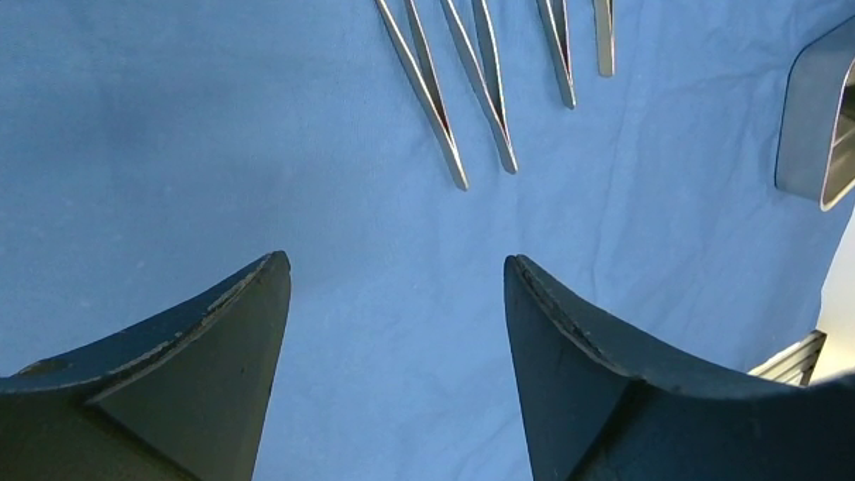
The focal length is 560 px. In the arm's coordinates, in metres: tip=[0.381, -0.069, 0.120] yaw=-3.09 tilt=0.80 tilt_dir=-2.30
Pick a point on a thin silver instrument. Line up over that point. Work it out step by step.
Thin silver instrument: pixel (484, 75)
Where the gripper would land: (264, 172)
Error right in the image ~ 0.118 m
Error up in the image ~ 0.031 m
Image right, in the arm's axes = (cos(yaw), sin(yaw)) = (cos(-3.09), sin(-3.09)) = (-0.999, -0.052)
Image up, in the arm's axes = (-sin(yaw), cos(yaw)) = (0.052, -0.999)
Move = error right * image right + error up * image up = 0.118 * (-0.999, -0.052) + 0.031 * (0.052, -0.999) = (-0.116, -0.037) m
Target = tip + move = (0.381, -0.069) + (-0.116, -0.037) = (0.265, -0.106) m
Length of the move = sqrt((-0.116)**2 + (-0.037)**2) = 0.122 m
Lined up before moving (within 0.02 m)? 0.122 >= 0.02, so no
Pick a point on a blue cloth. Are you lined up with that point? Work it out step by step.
Blue cloth: pixel (192, 103)
Where the gripper would land: (264, 172)
Error right in the image ~ -0.024 m
Error up in the image ~ 0.031 m
Image right, in the arm's axes = (cos(yaw), sin(yaw)) = (cos(-3.09), sin(-3.09)) = (-0.999, -0.052)
Image up, in the arm's axes = (-sin(yaw), cos(yaw)) = (0.052, -0.999)
Move = error right * image right + error up * image up = -0.024 * (-0.999, -0.052) + 0.031 * (0.052, -0.999) = (0.026, -0.030) m
Target = tip + move = (0.381, -0.069) + (0.026, -0.030) = (0.407, -0.099) m
Length of the move = sqrt(0.026**2 + (-0.030)**2) = 0.040 m
Lined up (within 0.02 m)? 0.040 >= 0.02, so no
